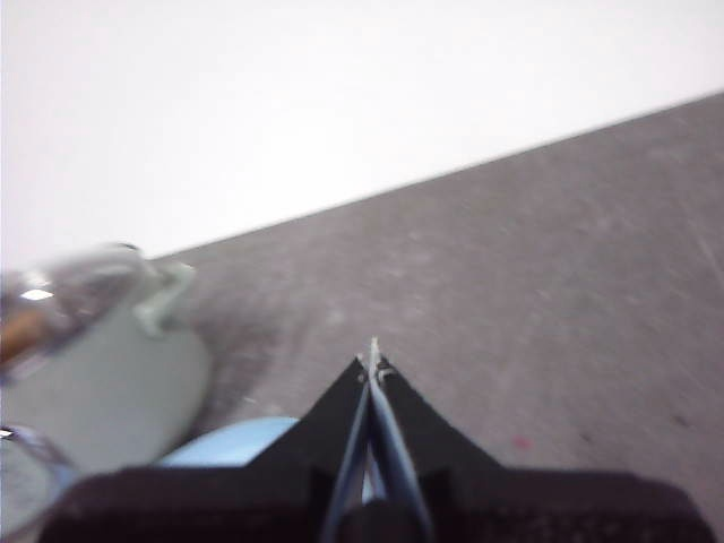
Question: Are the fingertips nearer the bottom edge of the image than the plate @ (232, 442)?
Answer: No.

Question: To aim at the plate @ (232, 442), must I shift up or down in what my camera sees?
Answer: Down.

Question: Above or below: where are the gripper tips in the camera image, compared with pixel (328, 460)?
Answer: Above.

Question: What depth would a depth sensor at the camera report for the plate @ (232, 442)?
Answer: 0.374 m.

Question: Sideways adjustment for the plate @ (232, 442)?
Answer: Left: 0.101 m.

